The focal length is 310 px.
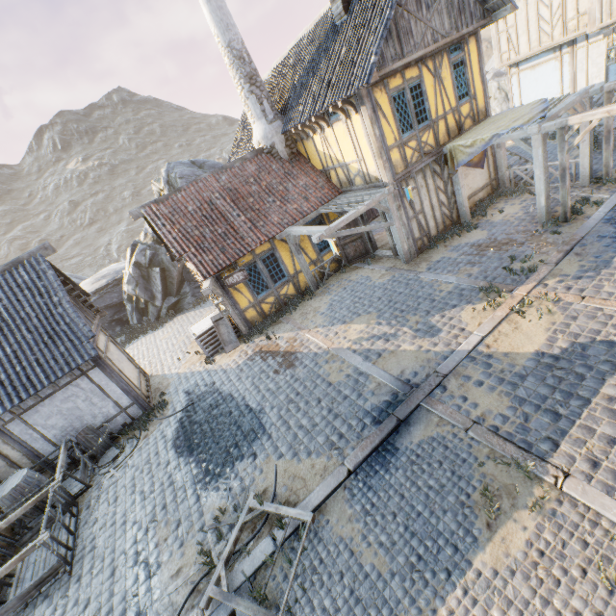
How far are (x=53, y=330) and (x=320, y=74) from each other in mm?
11815

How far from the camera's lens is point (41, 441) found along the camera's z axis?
30.9 feet

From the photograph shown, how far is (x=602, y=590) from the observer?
3.52 meters

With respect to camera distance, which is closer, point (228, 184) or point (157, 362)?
point (228, 184)

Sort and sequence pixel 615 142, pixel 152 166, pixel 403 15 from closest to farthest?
pixel 403 15 < pixel 615 142 < pixel 152 166

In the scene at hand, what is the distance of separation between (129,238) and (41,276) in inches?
1818

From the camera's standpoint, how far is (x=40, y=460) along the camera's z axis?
920 cm

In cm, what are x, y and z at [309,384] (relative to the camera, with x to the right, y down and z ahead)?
(4, 210, 845)

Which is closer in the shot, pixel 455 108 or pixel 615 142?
pixel 455 108

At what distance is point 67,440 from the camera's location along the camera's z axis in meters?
9.47

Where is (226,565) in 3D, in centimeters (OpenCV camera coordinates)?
(-143, 451, 540)

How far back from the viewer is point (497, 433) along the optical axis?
17.5 ft

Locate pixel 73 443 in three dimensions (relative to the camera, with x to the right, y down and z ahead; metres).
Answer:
(-6.85, 3.95, 9.01)

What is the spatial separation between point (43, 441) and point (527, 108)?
18.7 metres

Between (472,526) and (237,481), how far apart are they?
15.2 feet

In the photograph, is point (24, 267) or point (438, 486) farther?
point (24, 267)

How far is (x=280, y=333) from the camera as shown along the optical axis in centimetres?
1144

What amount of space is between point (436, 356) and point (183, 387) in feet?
28.6

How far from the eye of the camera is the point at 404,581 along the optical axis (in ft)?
14.1

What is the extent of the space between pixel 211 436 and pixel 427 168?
11320 mm

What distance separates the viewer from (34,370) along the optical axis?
848 centimetres

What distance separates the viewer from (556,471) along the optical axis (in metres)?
4.56

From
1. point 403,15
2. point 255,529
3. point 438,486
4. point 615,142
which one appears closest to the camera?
point 438,486
